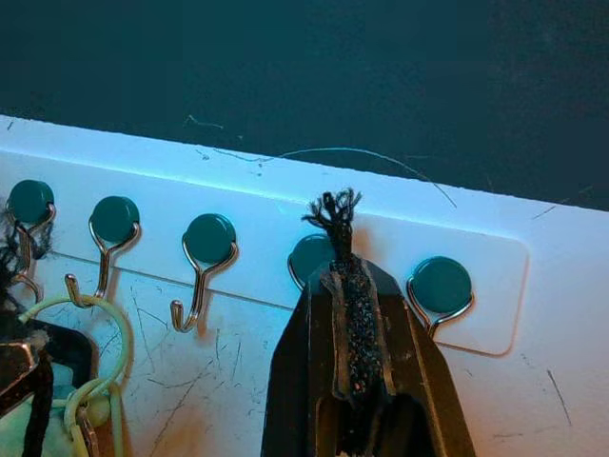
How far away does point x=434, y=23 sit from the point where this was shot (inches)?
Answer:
Around 5.2 in.
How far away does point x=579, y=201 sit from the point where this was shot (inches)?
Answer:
Around 4.7 in.
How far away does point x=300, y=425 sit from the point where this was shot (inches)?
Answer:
Around 2.4 in.
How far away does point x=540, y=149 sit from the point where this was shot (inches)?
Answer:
Around 4.8 in.
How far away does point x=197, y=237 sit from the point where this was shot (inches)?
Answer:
Around 5.6 in.
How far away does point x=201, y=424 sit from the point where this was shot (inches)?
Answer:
Around 5.5 in.
